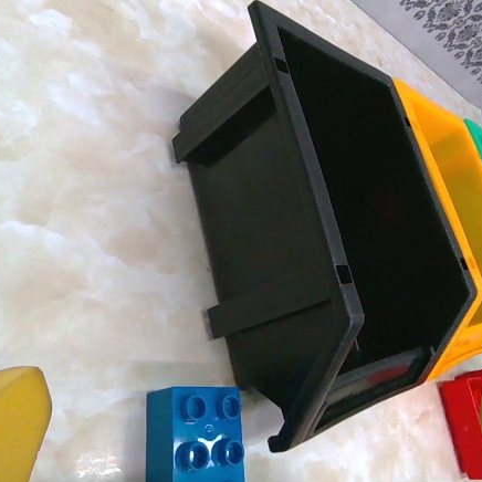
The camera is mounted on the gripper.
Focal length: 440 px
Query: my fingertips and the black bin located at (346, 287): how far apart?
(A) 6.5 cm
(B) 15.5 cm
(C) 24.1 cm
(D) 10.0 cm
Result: A
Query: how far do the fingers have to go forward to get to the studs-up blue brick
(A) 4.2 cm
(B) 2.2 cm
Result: A
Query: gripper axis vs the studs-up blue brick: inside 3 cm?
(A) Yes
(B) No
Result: B
